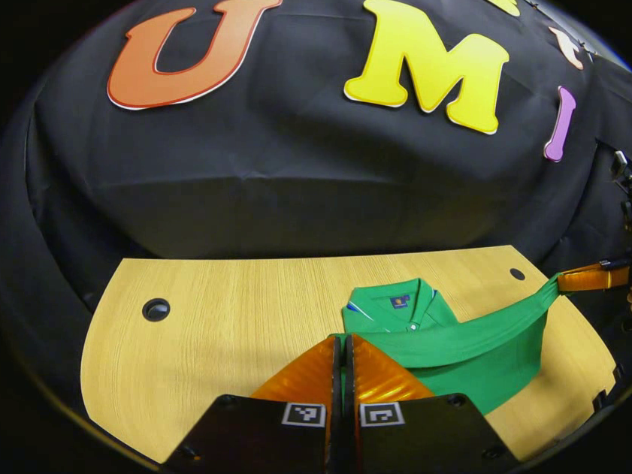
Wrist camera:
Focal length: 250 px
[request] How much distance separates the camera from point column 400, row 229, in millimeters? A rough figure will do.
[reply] 505 millimeters.
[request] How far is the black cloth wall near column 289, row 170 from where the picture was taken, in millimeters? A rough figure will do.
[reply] Somewhere near 396 millimeters.
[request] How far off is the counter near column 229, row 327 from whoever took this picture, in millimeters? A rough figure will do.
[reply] It's roughly 333 millimeters from the lens.
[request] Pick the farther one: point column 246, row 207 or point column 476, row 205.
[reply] That's point column 476, row 205.
